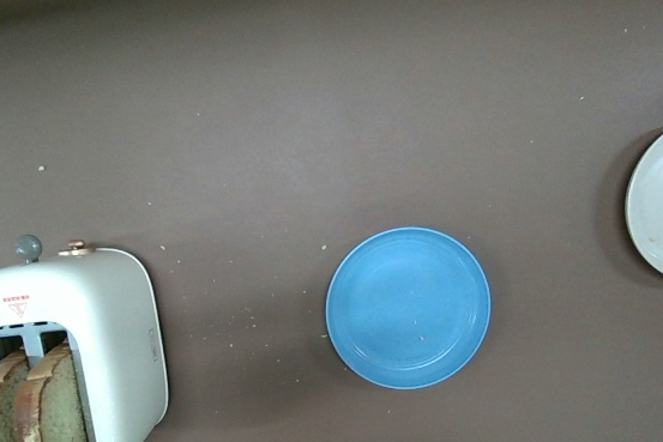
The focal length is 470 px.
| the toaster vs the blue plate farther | the blue plate |
